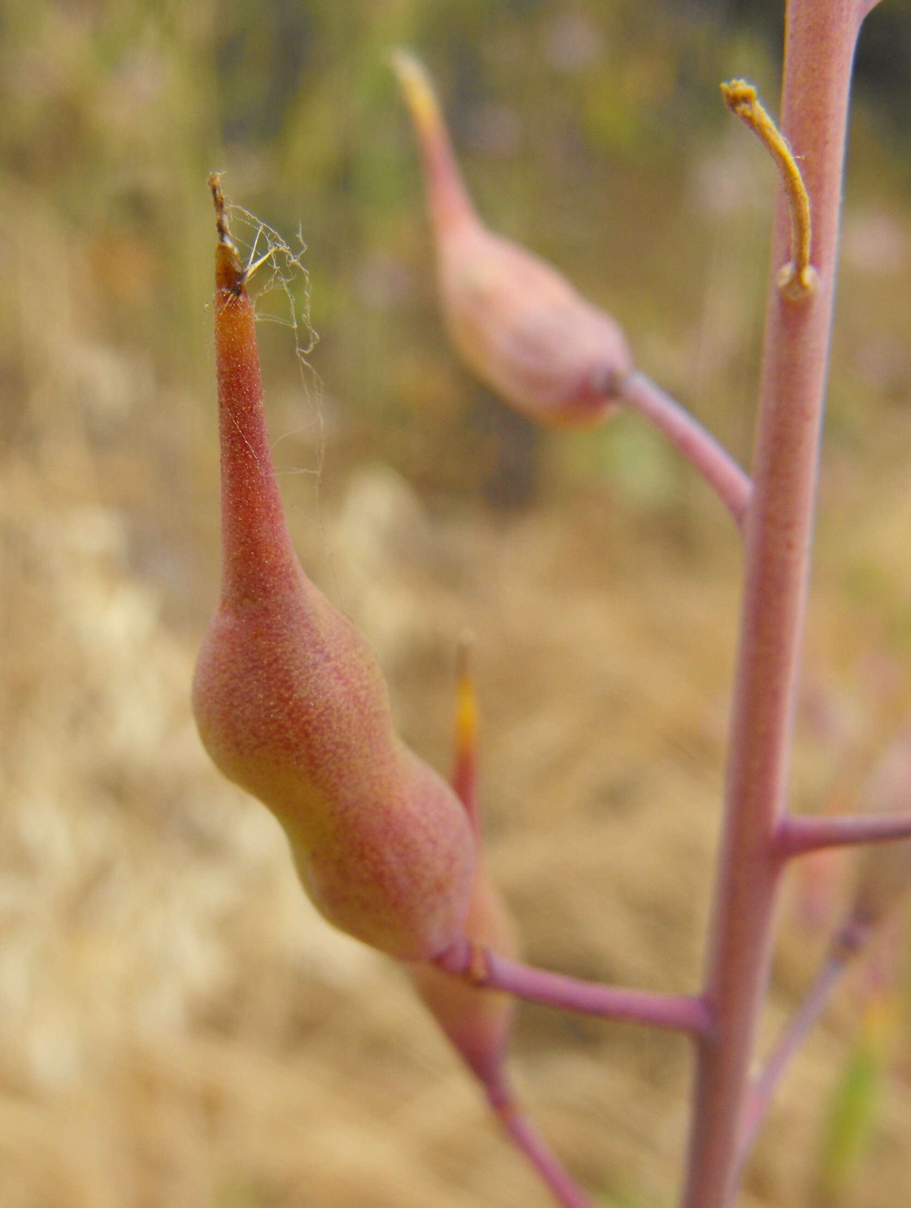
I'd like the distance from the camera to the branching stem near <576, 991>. 9.5 centimeters
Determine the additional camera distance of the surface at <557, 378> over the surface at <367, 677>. 3.3 centimeters
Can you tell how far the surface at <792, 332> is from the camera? 8.3 centimeters
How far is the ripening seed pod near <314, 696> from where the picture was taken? 8.0 centimeters
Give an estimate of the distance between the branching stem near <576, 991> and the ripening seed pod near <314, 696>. 2.7 centimeters
